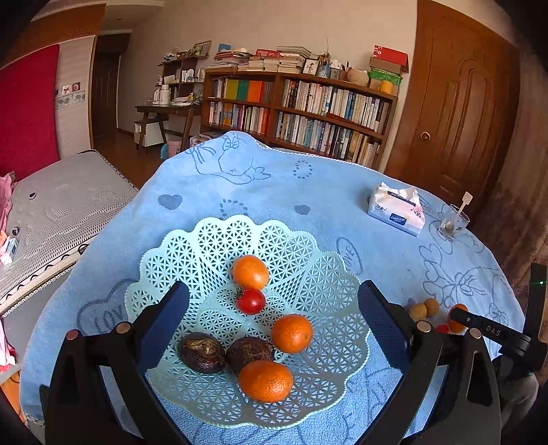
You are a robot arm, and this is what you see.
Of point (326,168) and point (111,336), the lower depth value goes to point (111,336).
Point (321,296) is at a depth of 9 inches.
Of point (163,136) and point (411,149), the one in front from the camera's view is point (411,149).
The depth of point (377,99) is 40 inches.
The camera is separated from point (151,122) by 93 inches.
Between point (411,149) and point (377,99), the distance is 17 inches.
